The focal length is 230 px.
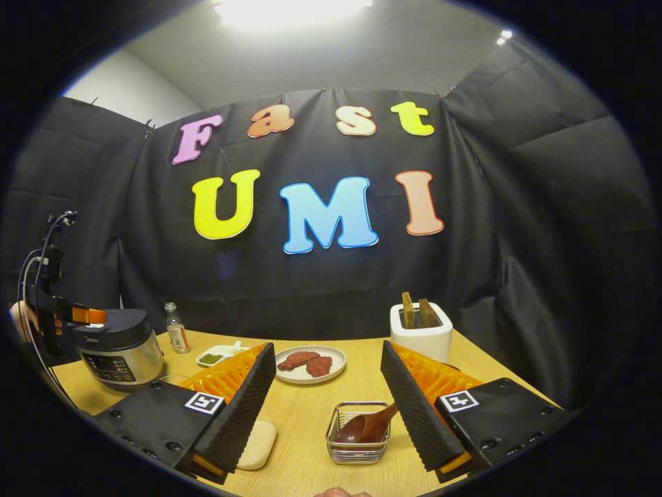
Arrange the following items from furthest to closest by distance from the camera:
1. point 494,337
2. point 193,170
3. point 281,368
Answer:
point 193,170
point 494,337
point 281,368

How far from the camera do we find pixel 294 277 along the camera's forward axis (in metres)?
0.792

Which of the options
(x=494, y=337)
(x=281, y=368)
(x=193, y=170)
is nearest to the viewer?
(x=281, y=368)

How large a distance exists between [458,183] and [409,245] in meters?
0.401

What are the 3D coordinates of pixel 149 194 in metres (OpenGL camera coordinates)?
(-0.890, 0.312, -0.777)

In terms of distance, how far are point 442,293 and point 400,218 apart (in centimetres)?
38.3

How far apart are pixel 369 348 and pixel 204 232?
771 millimetres

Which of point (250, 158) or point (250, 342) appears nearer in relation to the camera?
point (250, 342)

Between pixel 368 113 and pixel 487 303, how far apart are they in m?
1.106

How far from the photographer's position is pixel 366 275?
79.1cm

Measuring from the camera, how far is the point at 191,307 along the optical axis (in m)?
0.774

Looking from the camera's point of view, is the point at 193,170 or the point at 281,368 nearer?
the point at 281,368

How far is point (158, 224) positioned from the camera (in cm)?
77.1

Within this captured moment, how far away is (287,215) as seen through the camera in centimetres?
81.0

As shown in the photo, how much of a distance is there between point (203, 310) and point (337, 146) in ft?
3.171

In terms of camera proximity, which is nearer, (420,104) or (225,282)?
(225,282)

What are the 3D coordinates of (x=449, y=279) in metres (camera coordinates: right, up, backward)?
(0.482, -0.138, -0.791)

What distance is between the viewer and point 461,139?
0.814 metres

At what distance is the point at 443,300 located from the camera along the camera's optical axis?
30.97 inches

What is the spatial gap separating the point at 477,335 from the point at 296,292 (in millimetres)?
752

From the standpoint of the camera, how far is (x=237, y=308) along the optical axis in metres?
0.784

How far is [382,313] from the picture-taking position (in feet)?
2.556

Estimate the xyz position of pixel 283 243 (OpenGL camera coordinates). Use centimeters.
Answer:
(-17.8, 2.2, -80.1)
